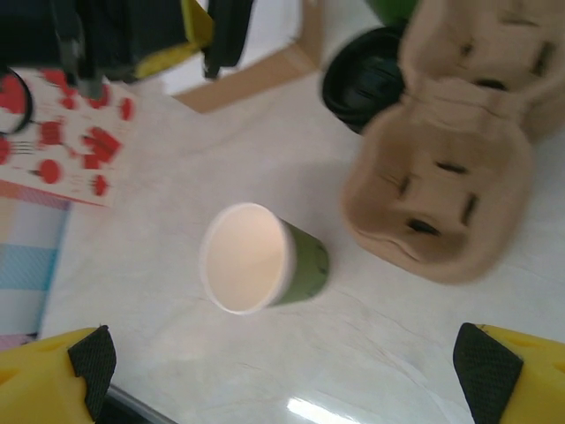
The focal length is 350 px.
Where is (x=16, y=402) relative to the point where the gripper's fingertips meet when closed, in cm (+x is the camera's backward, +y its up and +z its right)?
(3.2, 0.1, -4.8)

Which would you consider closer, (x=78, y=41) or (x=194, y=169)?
(x=78, y=41)

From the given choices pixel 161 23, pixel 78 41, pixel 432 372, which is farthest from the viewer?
pixel 432 372

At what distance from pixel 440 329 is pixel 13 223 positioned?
77.0 centimetres

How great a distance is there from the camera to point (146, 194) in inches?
22.01

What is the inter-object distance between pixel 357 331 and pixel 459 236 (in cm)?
13.8

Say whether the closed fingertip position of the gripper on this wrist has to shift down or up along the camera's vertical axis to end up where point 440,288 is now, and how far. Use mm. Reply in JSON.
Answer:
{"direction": "down", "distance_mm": 28}

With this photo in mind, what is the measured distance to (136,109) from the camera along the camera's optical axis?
63.5cm

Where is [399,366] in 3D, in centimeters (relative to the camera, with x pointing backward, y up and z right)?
(-29.3, -13.0, 10.3)

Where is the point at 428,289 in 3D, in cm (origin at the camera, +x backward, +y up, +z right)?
(-29.3, -6.5, 12.7)

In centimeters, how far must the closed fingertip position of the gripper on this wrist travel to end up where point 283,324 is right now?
28.5

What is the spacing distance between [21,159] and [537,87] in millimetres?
602

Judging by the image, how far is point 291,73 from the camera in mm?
416

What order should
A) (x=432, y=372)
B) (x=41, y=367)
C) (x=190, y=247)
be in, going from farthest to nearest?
(x=190, y=247), (x=432, y=372), (x=41, y=367)

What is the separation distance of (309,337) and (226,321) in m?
0.113

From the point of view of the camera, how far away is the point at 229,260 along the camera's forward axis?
31.6 centimetres

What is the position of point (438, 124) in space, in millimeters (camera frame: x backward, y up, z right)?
(-219, 56, 101)

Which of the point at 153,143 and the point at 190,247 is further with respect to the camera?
the point at 153,143

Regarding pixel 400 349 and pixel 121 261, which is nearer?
pixel 400 349

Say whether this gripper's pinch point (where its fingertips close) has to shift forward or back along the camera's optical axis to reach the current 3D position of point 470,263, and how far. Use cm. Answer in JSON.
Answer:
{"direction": "forward", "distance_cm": 9.8}

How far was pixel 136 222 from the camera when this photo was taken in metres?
0.559

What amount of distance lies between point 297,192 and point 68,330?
0.505 metres

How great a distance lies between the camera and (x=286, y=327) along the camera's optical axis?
1.191 ft

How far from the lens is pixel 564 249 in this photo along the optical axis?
24.8 centimetres

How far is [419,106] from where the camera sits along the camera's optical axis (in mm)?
227

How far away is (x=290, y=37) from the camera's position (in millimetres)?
366

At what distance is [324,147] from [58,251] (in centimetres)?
66.0
